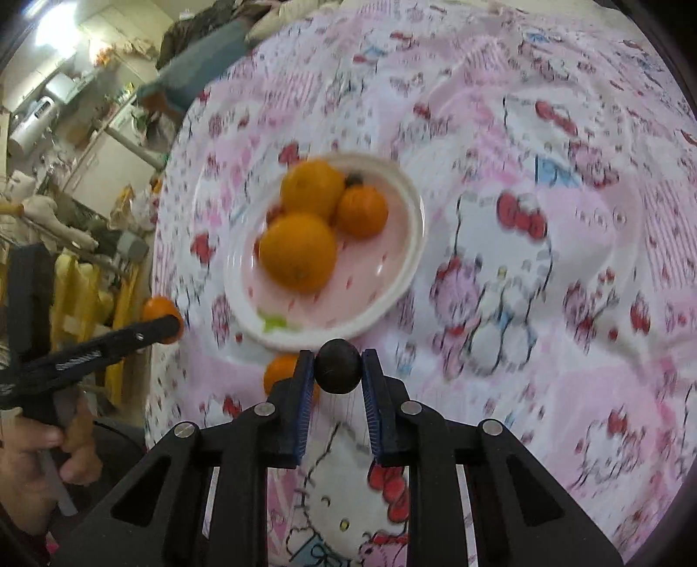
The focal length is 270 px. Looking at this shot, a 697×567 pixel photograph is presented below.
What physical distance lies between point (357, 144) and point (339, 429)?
277 millimetres

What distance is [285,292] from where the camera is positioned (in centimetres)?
24.8

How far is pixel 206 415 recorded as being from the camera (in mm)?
228

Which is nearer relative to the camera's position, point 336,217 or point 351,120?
point 336,217

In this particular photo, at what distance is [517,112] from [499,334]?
0.235 meters

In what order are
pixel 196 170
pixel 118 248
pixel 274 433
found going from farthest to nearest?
pixel 118 248
pixel 196 170
pixel 274 433

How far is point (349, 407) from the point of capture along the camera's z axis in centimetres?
18.7

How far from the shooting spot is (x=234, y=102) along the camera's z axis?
0.372 meters

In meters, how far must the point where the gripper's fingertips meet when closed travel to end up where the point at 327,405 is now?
0.084

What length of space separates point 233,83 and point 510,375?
22.69 inches

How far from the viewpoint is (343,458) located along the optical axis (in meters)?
0.173

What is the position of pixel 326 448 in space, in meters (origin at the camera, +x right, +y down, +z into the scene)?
(-0.009, 0.121, 0.181)

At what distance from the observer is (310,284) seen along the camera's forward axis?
0.212m

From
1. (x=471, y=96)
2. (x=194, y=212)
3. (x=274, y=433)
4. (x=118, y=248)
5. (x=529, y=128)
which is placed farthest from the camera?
(x=118, y=248)

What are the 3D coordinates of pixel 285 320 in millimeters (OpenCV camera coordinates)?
(-45, 26, 228)

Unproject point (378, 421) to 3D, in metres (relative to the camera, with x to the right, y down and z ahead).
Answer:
(0.012, 0.038, 0.072)

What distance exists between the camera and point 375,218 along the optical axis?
211mm

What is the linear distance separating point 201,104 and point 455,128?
0.429 meters

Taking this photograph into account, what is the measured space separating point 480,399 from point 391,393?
0.104 metres

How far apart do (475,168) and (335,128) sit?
0.172 meters

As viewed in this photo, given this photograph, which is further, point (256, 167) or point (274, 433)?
point (256, 167)

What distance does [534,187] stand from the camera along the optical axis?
16.2cm

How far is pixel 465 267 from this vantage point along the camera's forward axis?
0.178m

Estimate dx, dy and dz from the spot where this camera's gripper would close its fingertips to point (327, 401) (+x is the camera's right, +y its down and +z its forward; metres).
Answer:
(-0.009, 0.049, 0.067)

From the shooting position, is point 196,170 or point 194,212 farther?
point 196,170

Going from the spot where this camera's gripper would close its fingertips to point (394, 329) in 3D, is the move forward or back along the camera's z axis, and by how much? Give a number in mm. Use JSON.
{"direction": "forward", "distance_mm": 65}

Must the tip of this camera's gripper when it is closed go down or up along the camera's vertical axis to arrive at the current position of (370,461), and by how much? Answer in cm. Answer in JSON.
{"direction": "down", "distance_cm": 8.5}
